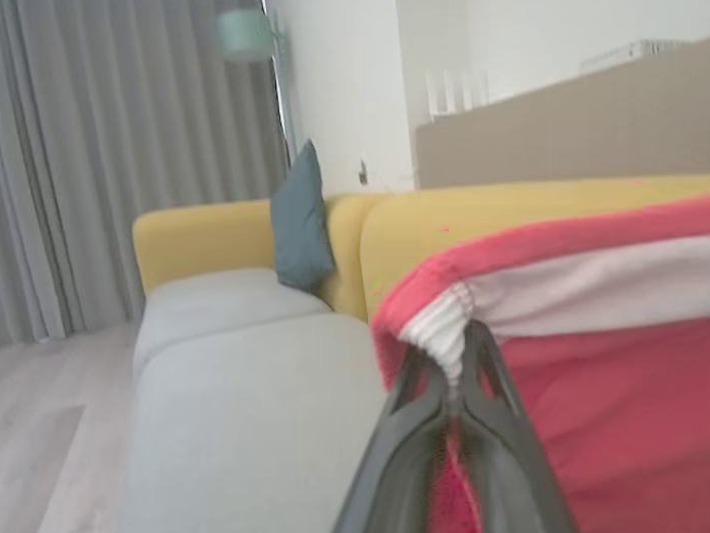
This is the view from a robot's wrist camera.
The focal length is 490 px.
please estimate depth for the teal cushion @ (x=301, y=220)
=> 1697 millimeters
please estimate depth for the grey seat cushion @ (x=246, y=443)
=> 708 millimeters
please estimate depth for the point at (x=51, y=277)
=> 3114 millimeters
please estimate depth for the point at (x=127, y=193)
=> 3258 millimeters
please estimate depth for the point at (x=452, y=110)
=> 1679 millimeters
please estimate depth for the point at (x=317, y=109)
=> 2700 millimeters
